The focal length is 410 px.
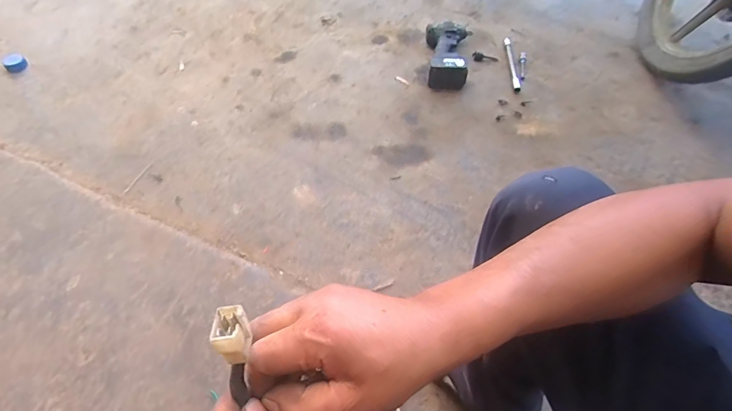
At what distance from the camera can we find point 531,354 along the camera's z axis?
43.3cm

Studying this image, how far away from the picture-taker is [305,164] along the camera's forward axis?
3.555 feet

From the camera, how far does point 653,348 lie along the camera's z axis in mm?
371

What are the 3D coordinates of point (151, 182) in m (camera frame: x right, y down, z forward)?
(-0.551, -0.060, 1.054)

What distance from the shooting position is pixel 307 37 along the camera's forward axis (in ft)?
4.568

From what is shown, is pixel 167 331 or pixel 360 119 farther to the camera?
pixel 360 119

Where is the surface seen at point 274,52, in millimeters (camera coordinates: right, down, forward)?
(-300, -501, 1341)

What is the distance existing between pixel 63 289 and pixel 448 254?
2.727ft

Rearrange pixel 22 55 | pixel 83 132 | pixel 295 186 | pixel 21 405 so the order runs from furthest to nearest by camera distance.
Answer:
pixel 22 55 > pixel 83 132 > pixel 295 186 > pixel 21 405

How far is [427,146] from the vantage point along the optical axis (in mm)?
1107

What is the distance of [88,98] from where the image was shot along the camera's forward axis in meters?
1.232

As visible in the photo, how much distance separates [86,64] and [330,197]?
37.65 inches

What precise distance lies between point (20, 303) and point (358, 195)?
2.471ft

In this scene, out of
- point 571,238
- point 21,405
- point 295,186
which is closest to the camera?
point 571,238

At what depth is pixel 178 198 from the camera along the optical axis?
3.369 feet

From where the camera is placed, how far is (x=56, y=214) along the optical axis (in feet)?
3.194

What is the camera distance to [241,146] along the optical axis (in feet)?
3.648

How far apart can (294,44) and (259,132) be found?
0.409 metres

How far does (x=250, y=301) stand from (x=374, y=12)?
1160 mm

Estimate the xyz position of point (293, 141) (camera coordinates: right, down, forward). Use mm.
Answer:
(-198, -175, 1122)

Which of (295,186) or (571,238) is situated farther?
(295,186)

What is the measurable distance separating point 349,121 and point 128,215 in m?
0.619

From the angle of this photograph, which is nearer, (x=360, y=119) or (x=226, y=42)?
(x=360, y=119)
